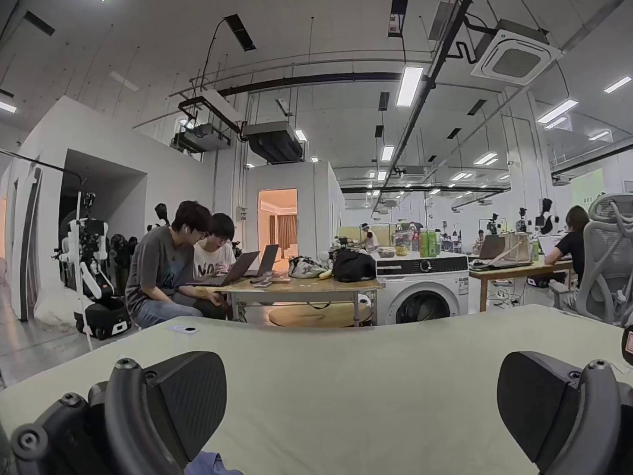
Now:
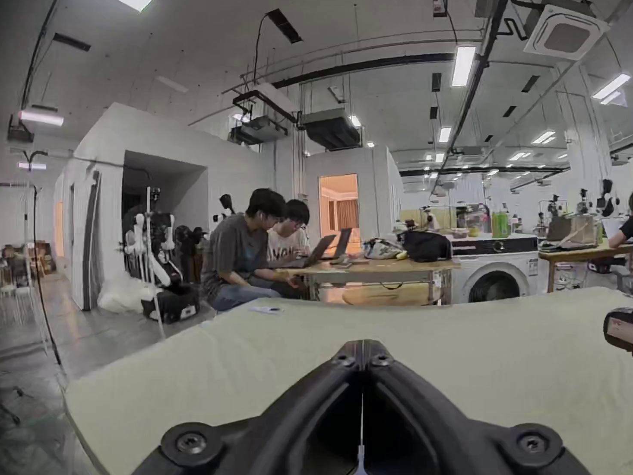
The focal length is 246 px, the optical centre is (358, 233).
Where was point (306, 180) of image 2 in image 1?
[246, 193]
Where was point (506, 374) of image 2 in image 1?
[417, 407]
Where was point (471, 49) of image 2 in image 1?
[419, 70]
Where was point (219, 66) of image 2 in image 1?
[171, 68]
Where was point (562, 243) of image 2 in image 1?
[494, 262]
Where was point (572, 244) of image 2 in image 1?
[505, 262]
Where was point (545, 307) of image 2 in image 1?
[472, 328]
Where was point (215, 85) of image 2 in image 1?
[165, 87]
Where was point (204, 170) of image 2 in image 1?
[143, 176]
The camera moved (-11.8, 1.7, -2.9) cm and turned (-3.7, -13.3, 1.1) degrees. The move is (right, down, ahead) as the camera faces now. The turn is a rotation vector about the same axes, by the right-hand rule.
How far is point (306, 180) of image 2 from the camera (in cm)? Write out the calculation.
Match in image 1: (246, 193)
Lens distortion: too large to triangulate
Depth ≈ 659.2 cm
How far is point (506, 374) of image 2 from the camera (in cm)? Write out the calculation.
Match in image 1: (417, 407)
Lens distortion: too large to triangulate
Depth ≈ 47.5 cm
